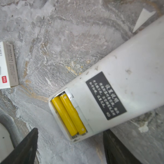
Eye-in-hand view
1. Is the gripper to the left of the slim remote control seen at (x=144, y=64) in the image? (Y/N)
Y.
